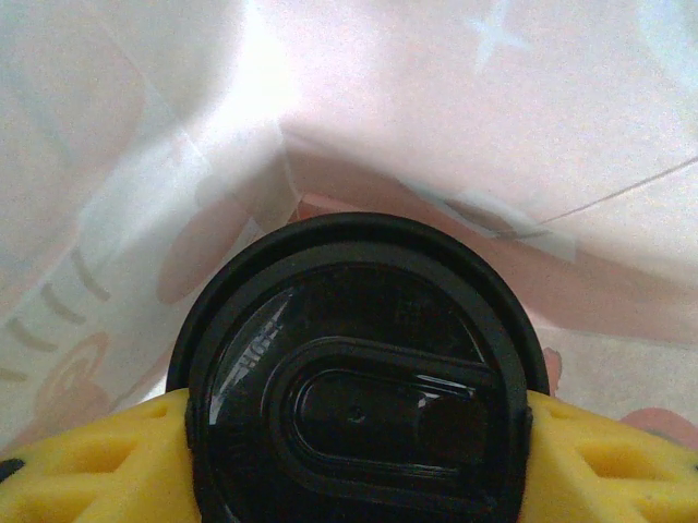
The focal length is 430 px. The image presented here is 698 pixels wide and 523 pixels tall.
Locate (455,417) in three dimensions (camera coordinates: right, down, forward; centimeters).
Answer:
(2.1, 3.1, 8.5)

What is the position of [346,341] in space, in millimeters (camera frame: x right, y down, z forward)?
(-1, 16, 86)

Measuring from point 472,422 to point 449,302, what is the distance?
2.4cm

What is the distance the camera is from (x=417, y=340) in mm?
89

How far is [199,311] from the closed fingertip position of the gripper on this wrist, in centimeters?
4.1

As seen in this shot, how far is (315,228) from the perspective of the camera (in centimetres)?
9.7

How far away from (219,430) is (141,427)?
0.01 meters

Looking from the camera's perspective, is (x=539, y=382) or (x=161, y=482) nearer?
(x=161, y=482)

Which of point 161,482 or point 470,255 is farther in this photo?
point 470,255

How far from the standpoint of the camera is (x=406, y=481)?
81 mm

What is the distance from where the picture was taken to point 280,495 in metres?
0.08

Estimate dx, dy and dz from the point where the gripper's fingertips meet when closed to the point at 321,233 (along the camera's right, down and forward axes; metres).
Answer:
(-0.008, -0.041, 0.005)

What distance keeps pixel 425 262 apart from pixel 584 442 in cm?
4.2

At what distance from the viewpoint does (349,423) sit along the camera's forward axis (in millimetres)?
86

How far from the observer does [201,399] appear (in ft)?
0.28

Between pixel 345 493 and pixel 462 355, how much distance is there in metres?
0.04

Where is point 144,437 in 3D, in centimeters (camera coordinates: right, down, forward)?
(-3.4, 3.0, 7.0)

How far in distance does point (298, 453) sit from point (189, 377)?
30mm

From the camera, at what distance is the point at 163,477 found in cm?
7.1

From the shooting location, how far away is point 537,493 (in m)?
0.08

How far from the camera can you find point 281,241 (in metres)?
0.10

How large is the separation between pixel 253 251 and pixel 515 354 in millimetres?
60

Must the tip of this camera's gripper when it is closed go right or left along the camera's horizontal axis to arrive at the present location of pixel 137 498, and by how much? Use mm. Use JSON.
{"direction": "left", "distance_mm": 33}
